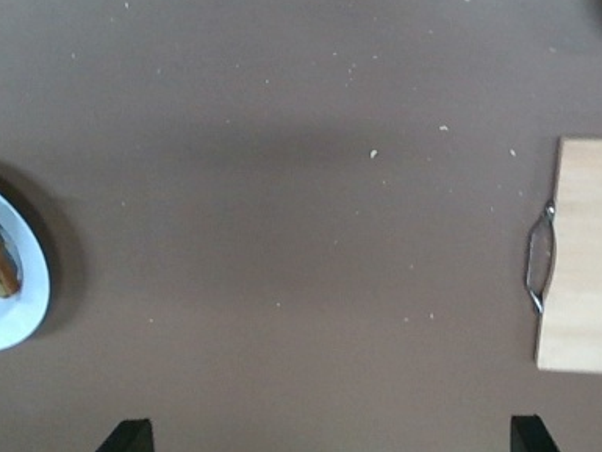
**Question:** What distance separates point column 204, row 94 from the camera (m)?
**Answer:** approx. 0.553 meters

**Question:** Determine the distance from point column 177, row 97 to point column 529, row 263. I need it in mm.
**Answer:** approx. 358 millimeters

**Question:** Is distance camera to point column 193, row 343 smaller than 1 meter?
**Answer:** yes

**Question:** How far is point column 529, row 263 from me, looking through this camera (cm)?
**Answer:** approx. 54.7 centimeters

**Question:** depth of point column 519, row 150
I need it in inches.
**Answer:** approx. 20.0 inches

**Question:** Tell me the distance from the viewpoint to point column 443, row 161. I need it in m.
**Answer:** approx. 0.529 meters

